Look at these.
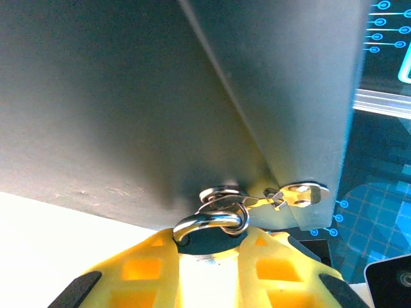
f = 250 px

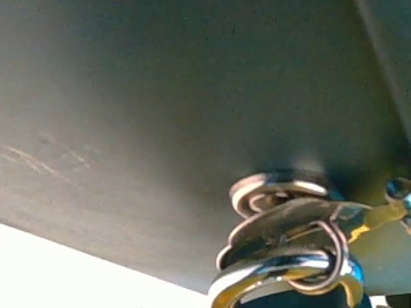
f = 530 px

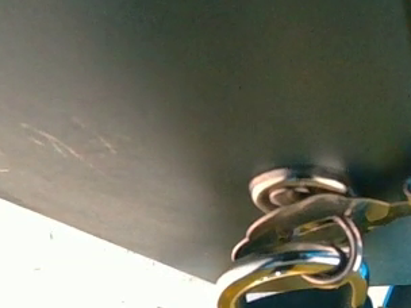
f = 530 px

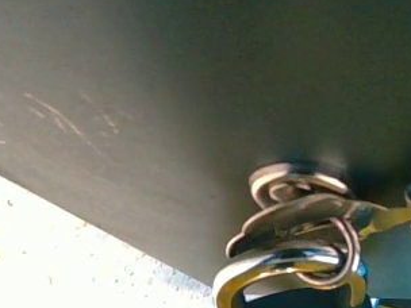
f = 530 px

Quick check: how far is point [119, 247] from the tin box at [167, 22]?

Somewhere around 15.4 cm.

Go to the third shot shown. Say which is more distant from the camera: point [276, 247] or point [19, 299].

That would be point [19, 299].

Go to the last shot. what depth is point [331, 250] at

Around 6.4 cm.

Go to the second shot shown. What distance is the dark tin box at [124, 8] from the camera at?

4.4 cm from the camera.

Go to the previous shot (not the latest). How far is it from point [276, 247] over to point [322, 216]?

0.7 cm

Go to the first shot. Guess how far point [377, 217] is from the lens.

The depth is 57.1 cm.

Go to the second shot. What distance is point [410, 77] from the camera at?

Looks like 4.5 cm.

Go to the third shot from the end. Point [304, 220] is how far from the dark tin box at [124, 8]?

My estimate is 3.6 cm.

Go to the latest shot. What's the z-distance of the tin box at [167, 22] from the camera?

I'd say 4.4 cm.

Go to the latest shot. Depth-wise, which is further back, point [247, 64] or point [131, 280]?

Point [131, 280], it's more distant.

